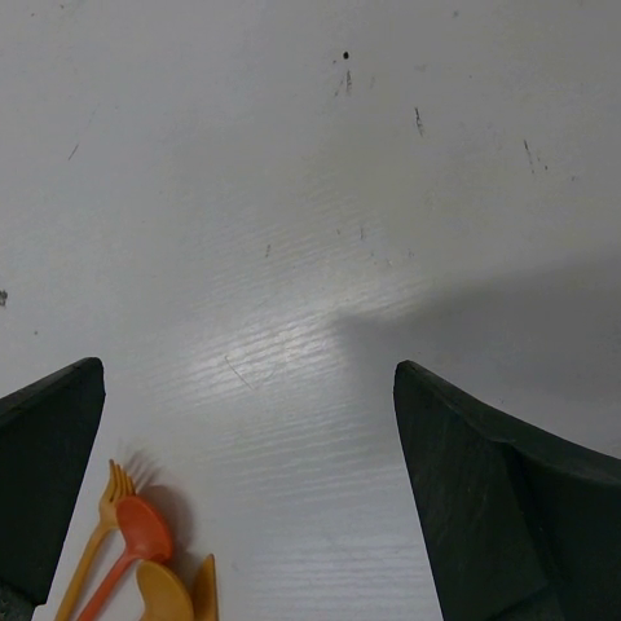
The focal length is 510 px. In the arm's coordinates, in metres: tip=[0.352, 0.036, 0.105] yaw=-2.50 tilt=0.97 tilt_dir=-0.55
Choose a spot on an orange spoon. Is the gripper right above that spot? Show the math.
Orange spoon: at (144, 527)
Going straight down, the gripper lands at: (347, 350)
Offset right in the image: about -0.107 m
Offset up in the image: about -0.096 m
Image right, in the arm's axes = (cos(yaw), sin(yaw)) = (cos(-2.50), sin(-2.50)) = (-0.801, -0.598)
Image up, in the arm's axes = (-sin(yaw), cos(yaw)) = (0.598, -0.801)
Move = offset right * image right + offset up * image up = -0.107 * (-0.801, -0.598) + (-0.096) * (0.598, -0.801) = (0.028, 0.141) m
New position = tip + move = (0.352, 0.036) + (0.028, 0.141) = (0.380, 0.177) m
Length of the move = sqrt(0.028^2 + 0.141^2) = 0.144 m
Lined up (within 0.02 m)? 0.144 >= 0.02, so no
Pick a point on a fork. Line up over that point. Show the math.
Fork: at (120, 485)
Going straight down, the gripper lands at: (347, 350)
Offset right in the image: about -0.130 m
Offset up in the image: about -0.080 m
Image right, in the arm's axes = (cos(yaw), sin(yaw)) = (cos(-2.50), sin(-2.50)) = (-0.801, -0.598)
Image up, in the arm's axes = (-sin(yaw), cos(yaw)) = (0.598, -0.801)
Move = offset right * image right + offset up * image up = -0.130 * (-0.801, -0.598) + (-0.080) * (0.598, -0.801) = (0.056, 0.142) m
New position = tip + move = (0.352, 0.036) + (0.056, 0.142) = (0.408, 0.178) m
Length of the move = sqrt(0.056^2 + 0.142^2) = 0.153 m
Lined up before the move (within 0.02 m)? 0.153 >= 0.02, so no
